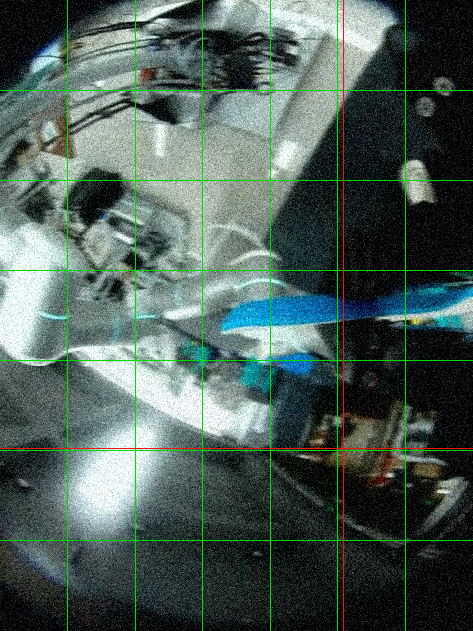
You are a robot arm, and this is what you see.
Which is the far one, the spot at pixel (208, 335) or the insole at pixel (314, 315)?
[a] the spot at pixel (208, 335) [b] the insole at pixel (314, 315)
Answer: [a]
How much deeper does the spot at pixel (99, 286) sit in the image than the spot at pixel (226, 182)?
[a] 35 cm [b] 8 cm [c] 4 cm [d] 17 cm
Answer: [a]
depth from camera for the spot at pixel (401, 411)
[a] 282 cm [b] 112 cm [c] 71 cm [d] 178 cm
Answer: [d]
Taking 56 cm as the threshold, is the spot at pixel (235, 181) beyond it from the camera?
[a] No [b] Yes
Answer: [b]
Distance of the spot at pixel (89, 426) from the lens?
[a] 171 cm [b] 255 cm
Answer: [b]
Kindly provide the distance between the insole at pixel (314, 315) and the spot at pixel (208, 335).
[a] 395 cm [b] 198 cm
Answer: [b]
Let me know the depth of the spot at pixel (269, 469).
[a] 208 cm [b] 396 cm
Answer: [b]
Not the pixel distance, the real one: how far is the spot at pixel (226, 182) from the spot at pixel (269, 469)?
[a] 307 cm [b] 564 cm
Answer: [b]
